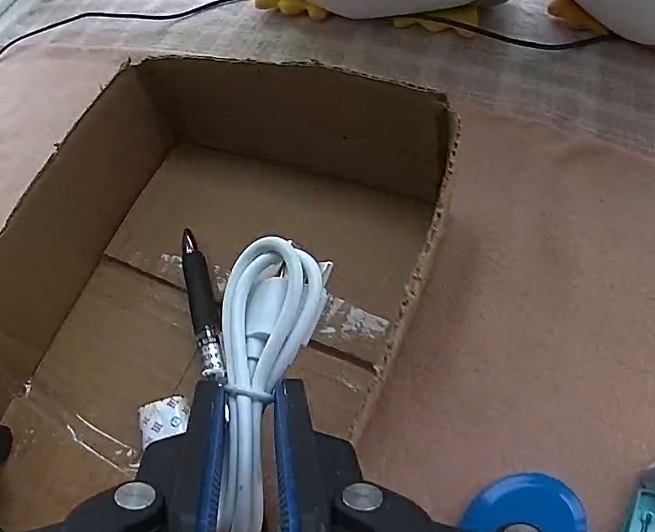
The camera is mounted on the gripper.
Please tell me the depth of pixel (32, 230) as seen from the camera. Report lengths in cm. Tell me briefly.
The estimated depth of pixel (32, 230) from the camera is 21.0 centimetres.
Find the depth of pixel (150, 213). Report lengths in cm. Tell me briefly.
From where the picture was taken, pixel (150, 213) is about 25.9 centimetres away.
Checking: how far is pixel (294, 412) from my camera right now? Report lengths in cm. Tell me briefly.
The camera is separated from pixel (294, 412) by 10.4 centimetres.
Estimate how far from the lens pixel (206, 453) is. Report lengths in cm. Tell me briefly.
Pixel (206, 453) is at a depth of 8.9 centimetres.
